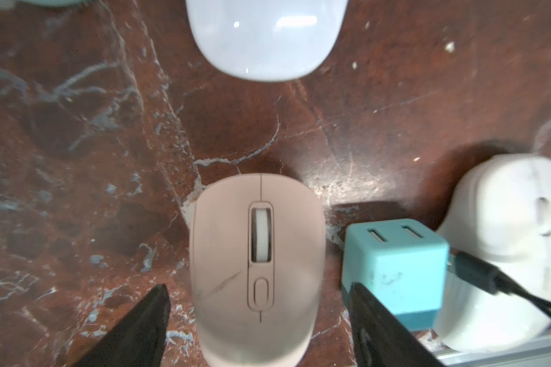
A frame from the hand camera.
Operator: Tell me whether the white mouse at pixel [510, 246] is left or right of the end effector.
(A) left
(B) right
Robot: B
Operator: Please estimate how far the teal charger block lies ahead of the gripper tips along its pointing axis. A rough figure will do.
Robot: 1 centimeter
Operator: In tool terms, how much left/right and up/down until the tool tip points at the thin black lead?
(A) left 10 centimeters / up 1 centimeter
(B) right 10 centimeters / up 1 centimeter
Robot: B
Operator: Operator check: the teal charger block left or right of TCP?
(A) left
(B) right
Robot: B
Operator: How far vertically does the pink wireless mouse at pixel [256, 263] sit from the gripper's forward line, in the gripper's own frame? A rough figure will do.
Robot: Up 2 centimeters
